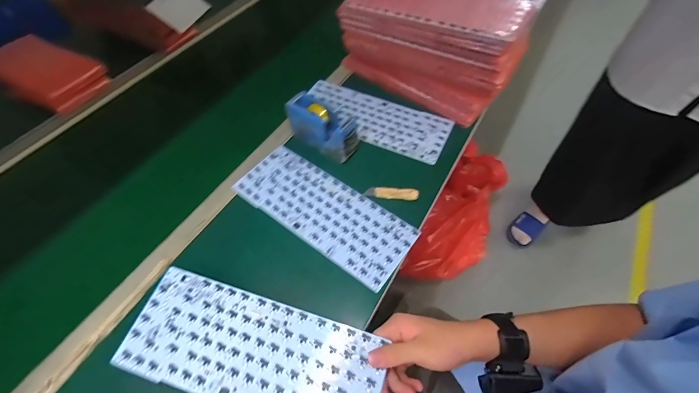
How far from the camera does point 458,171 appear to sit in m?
1.234

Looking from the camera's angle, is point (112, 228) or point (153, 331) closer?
point (153, 331)

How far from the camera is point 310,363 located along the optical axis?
375mm

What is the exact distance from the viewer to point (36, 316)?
45.0 centimetres

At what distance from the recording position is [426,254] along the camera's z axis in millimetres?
1159

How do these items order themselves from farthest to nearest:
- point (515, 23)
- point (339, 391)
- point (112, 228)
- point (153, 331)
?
point (112, 228) > point (515, 23) > point (153, 331) > point (339, 391)

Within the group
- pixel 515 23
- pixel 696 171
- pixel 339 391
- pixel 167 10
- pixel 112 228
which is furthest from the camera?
pixel 696 171

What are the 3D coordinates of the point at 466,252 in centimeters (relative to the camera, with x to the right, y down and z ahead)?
(42.5, 20.2, 117.0)

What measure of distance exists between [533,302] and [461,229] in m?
0.562

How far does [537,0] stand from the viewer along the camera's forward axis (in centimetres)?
99.9

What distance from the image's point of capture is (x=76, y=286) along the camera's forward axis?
50.2 centimetres

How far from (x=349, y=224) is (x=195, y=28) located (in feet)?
2.181

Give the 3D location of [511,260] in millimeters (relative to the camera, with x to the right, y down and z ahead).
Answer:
(704, 276, 1401)

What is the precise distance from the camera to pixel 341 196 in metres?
0.548

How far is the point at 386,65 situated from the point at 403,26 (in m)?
0.095

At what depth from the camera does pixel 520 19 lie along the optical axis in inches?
19.68

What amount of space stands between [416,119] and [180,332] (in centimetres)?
53.4

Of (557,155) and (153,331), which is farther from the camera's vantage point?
(557,155)

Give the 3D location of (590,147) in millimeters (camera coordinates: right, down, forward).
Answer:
(737, -150, 989)

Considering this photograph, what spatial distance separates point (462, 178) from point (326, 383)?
1.023m

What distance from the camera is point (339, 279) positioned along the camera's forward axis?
54.3 centimetres

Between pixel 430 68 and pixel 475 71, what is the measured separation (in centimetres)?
8.3

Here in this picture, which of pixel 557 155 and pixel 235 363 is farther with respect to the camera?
pixel 557 155
